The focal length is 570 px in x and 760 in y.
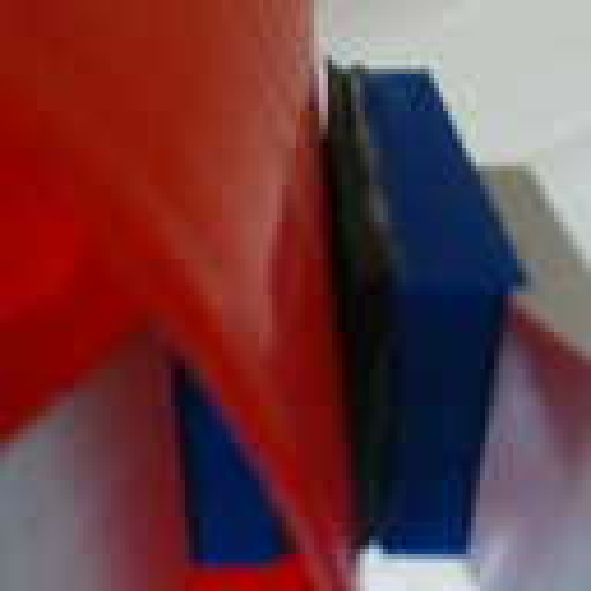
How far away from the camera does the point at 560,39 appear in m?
0.130

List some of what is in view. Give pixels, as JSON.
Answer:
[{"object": "red cup", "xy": [140, 210]}]

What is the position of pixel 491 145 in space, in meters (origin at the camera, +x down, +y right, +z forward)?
(-0.027, 0.048, 0.141)

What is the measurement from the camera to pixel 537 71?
0.433 feet

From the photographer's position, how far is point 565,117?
138 mm

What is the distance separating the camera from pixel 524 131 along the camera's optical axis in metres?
0.139

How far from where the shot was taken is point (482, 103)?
0.135 m

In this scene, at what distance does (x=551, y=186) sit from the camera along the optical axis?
0.484 ft

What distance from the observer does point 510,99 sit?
135mm

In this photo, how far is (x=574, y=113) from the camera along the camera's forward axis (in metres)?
0.138

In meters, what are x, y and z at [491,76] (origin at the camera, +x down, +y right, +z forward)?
(-0.037, 0.045, 0.132)
